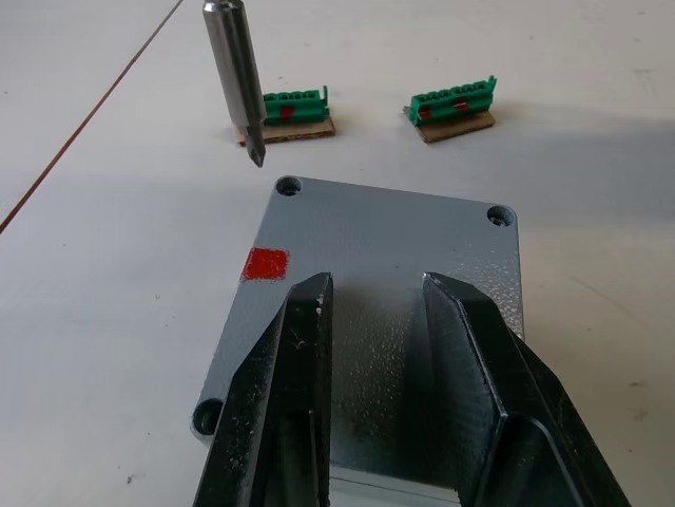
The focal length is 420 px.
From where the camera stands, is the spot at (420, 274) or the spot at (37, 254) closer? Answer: spot at (420, 274)
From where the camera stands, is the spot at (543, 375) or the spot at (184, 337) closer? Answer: spot at (543, 375)
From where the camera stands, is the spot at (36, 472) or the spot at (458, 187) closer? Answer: spot at (36, 472)
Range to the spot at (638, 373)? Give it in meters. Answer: 0.147
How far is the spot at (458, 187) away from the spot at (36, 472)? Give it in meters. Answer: 0.195
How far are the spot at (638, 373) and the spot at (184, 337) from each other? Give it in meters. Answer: 0.166
